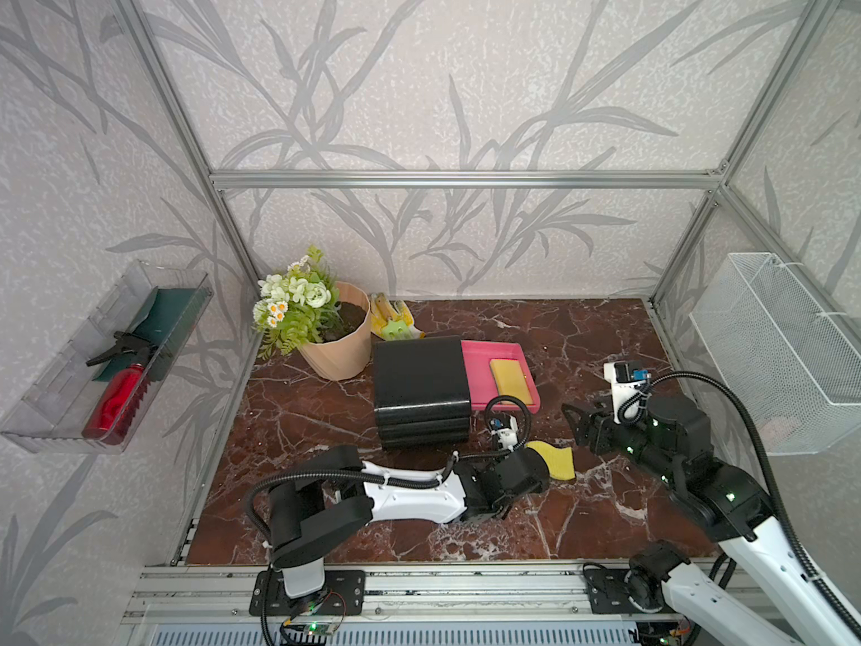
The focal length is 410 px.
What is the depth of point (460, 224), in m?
1.084
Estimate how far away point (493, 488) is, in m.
0.631
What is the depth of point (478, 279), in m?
1.222
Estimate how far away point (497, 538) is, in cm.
81.5
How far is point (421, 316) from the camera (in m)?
1.192
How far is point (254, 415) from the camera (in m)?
0.992
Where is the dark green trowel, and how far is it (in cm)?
(166, 314), 76.8 cm
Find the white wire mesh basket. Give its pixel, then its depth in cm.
(809, 394), 61.9 cm
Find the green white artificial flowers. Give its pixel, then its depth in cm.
(293, 305), 81.4 cm
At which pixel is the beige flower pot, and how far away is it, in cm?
(340, 356), 94.3 cm
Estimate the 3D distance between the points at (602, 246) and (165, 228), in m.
1.054
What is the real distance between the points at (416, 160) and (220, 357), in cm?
69.2
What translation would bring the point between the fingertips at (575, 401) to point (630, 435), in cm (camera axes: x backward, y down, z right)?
12.1, 3.0, 4.1
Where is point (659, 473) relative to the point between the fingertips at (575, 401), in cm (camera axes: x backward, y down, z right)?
16.6, 6.9, 5.9
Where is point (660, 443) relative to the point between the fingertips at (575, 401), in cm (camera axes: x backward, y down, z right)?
18.7, 2.4, 4.8
